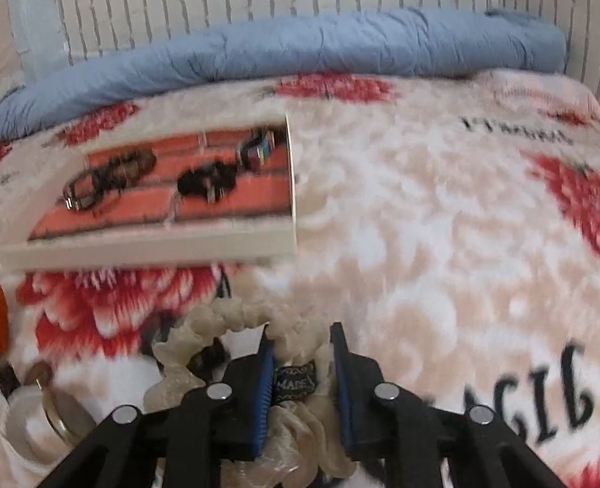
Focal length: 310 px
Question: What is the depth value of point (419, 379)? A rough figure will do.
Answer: 0.15 m

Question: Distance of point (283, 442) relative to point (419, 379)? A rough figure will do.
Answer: 0.11 m

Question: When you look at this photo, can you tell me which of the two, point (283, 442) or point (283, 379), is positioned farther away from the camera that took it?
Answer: point (283, 379)

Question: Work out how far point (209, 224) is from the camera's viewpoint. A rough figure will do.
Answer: 0.27 m

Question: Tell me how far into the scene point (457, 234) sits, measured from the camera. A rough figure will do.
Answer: 0.24 m

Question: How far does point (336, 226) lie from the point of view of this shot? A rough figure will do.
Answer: 0.26 m

